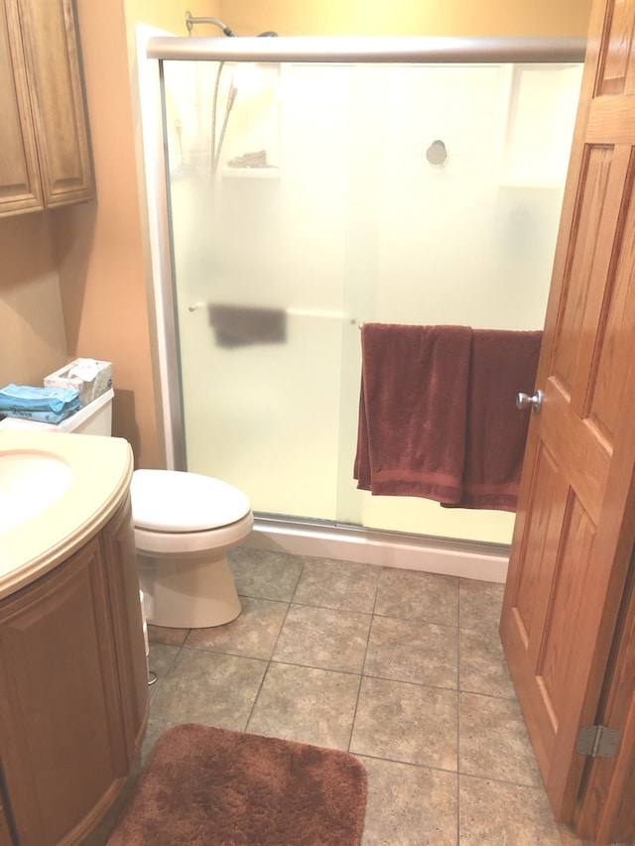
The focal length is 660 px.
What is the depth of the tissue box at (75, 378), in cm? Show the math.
Edge pixels: (43, 385), (111, 364)
Actual size ~ 22.7 cm
Size in the image = sqrt((111 - 43)**2 + (385 - 364)**2) = 71 px
Depth = focal length * actual size / size in the image = 660 * 22.7 / 71 = 211.0 cm
